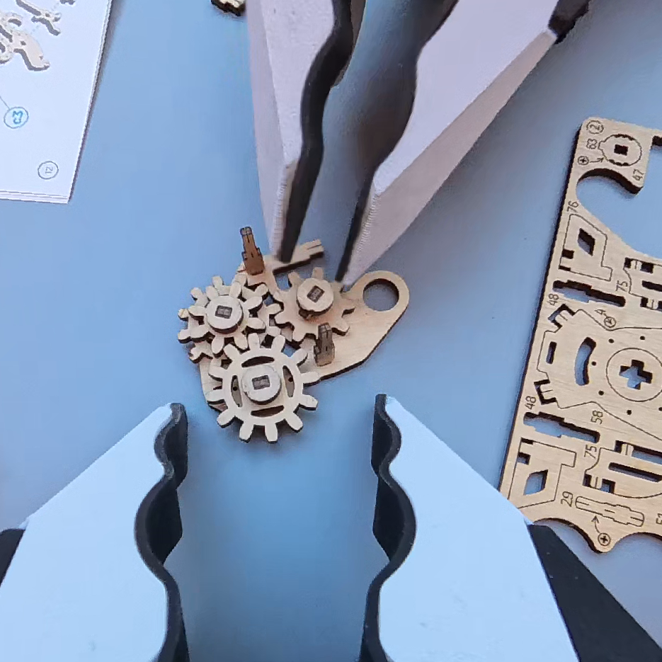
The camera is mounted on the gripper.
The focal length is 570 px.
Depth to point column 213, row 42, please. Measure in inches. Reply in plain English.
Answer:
Estimated at 8.4 inches.
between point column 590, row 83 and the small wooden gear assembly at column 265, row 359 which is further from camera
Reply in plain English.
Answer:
It's point column 590, row 83.
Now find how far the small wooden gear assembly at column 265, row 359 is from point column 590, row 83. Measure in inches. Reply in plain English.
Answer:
About 5.4 inches.
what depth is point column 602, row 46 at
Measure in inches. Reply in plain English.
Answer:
It's about 8.5 inches away.
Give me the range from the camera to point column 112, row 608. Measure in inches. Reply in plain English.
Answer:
Close to 2.7 inches.
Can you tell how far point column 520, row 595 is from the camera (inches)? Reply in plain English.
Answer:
Estimated at 3.0 inches.
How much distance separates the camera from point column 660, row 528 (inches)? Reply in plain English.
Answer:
Looks like 5.6 inches.
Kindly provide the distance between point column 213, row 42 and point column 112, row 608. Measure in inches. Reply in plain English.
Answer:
About 7.6 inches.
